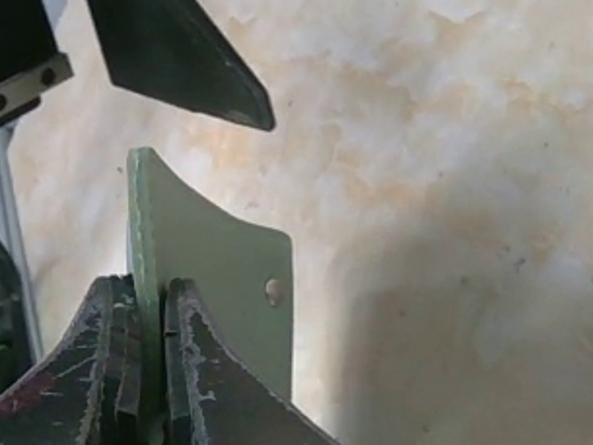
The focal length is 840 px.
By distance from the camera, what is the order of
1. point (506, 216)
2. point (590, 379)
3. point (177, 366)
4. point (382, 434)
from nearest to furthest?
point (177, 366)
point (590, 379)
point (506, 216)
point (382, 434)

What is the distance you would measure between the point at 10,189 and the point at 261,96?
0.507 m

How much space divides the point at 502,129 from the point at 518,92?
0.45 inches

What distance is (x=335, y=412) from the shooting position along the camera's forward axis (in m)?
0.282

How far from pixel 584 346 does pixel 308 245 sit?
12.4 centimetres

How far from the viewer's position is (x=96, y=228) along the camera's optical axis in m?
0.504

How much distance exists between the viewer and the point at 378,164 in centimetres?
29.3

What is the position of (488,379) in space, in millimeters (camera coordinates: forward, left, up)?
(235, -50, -42)

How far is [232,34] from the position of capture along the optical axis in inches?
16.13

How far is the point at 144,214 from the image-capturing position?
0.465 feet

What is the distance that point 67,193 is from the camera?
22.14 inches

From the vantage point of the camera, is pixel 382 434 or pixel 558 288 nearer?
pixel 558 288

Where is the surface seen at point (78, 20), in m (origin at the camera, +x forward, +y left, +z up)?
(0.648, 0.174, 0.161)

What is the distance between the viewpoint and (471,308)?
0.806 ft

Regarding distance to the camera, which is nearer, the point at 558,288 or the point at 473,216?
the point at 558,288

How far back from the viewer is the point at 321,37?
0.342 metres

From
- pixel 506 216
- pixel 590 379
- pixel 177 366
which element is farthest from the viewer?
pixel 506 216

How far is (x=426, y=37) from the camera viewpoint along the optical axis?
288 millimetres

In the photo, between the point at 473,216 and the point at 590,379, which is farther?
the point at 473,216

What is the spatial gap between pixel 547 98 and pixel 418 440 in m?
0.102

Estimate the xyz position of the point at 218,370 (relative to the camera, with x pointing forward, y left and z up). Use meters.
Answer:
(0.099, 0.009, -0.017)

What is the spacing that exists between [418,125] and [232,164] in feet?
0.394

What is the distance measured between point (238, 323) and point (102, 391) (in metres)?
0.103
